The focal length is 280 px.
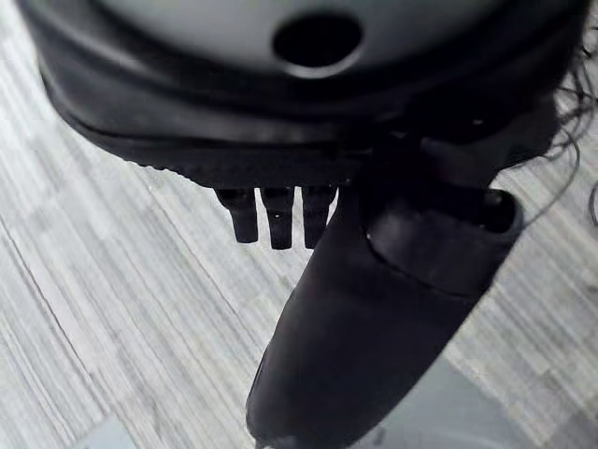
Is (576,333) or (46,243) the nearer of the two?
(576,333)

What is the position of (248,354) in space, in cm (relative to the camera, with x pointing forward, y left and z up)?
(59.7, 13.7, -25.4)

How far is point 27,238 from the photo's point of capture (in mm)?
647

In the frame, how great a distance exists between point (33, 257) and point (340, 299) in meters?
0.863

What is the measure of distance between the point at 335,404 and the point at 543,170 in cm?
72.7

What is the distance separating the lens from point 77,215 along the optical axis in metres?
0.653

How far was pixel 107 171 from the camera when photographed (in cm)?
66.7

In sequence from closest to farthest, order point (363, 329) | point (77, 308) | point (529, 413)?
point (363, 329), point (529, 413), point (77, 308)

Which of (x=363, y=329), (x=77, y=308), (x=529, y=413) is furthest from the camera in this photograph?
(x=77, y=308)

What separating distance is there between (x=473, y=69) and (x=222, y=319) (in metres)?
0.641

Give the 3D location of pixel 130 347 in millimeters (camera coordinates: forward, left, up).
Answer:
(605, 391, -242)

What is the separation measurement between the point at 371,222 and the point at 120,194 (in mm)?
760

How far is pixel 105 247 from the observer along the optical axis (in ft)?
2.100

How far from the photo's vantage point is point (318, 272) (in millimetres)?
73

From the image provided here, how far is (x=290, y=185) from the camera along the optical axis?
0.068 meters

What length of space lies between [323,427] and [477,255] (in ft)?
0.229

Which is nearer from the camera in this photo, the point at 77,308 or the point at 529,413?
the point at 529,413

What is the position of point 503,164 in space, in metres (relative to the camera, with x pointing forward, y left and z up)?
(0.059, -0.040, 0.015)

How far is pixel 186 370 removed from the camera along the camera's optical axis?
0.595 m

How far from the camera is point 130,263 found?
2.077 feet

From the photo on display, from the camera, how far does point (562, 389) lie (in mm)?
536

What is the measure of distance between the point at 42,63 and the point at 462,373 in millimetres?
670

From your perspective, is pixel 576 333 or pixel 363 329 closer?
pixel 363 329
